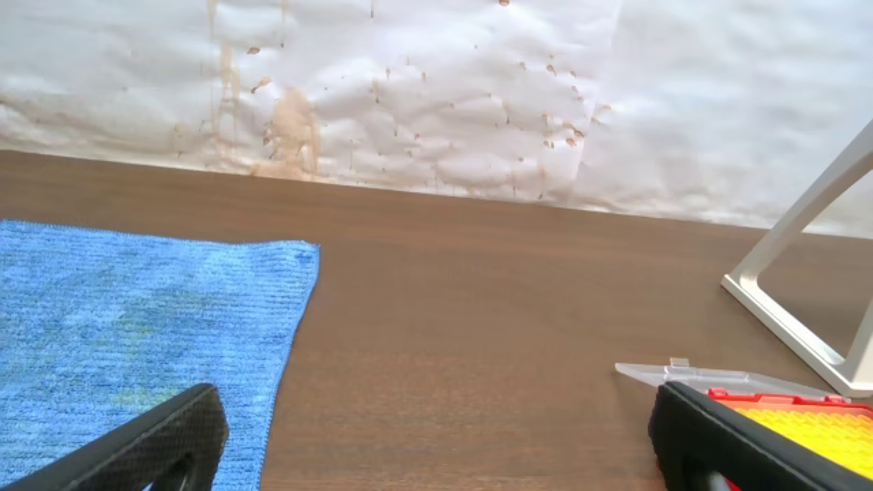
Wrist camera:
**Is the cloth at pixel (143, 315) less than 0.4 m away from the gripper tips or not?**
Yes.

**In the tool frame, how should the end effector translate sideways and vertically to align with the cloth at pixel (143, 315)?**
Left by 0.231 m, down by 0.124 m.

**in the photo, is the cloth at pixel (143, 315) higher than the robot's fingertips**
Yes.

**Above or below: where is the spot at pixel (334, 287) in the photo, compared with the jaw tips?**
Above.

